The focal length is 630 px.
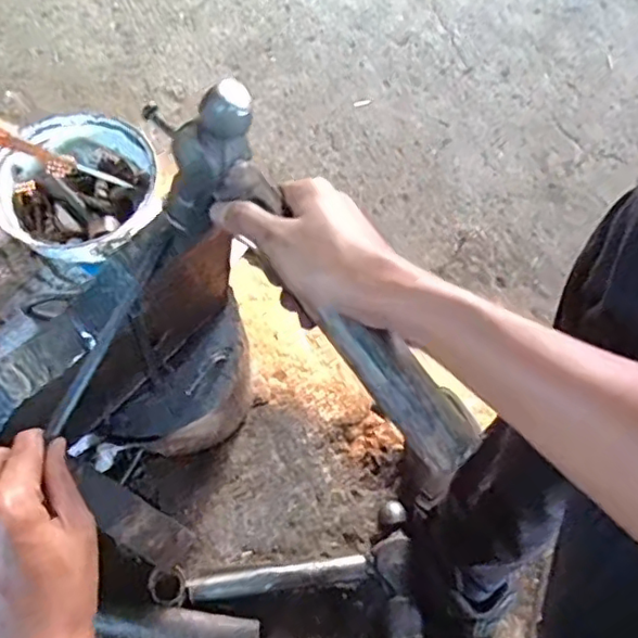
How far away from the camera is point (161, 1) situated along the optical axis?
1.17 meters

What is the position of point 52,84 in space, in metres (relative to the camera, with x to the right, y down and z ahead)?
(-0.442, -0.389, 1.048)

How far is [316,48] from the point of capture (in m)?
1.14

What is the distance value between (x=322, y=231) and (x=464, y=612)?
1.461 feet

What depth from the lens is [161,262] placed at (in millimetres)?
457

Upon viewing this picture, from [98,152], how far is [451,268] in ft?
1.77

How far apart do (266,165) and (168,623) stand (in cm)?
66.0

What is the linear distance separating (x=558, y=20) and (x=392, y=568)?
105.8 cm

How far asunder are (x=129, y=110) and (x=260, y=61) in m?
0.25

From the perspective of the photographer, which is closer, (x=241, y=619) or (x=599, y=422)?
(x=599, y=422)

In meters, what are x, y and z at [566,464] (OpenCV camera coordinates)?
(0.129, 0.076, 0.329)

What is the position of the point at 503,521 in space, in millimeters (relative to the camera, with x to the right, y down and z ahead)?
(162, 177, 554)

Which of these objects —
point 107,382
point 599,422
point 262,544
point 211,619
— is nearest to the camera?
point 599,422

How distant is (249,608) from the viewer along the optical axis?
673mm

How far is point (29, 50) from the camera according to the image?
3.562 feet

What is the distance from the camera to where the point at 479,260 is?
912 mm

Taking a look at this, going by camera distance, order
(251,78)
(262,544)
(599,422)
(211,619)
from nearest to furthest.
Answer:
(599,422)
(211,619)
(262,544)
(251,78)

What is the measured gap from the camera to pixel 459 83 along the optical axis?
1.10 m

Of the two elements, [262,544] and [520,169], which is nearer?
[262,544]

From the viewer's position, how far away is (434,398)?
398mm

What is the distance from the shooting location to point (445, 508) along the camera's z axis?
2.045 ft

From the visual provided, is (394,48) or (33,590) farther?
(394,48)

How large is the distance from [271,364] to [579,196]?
55.0 cm
